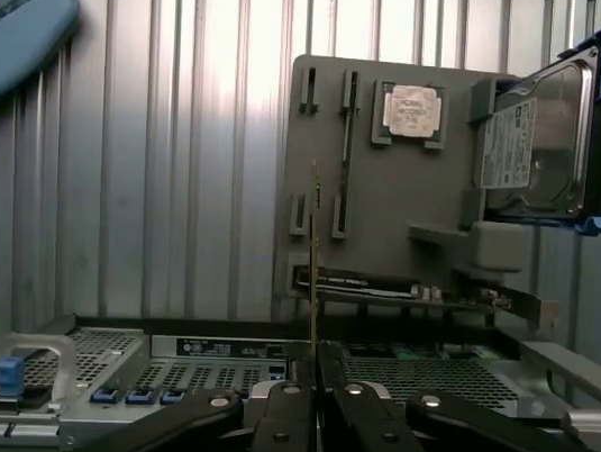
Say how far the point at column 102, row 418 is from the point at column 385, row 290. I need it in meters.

0.198 meters.

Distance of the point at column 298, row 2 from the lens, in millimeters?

389 millimeters.

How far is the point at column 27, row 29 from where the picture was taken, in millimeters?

343 millimeters.

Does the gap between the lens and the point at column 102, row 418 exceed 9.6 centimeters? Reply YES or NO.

YES.

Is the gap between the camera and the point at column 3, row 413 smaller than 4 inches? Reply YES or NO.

NO.

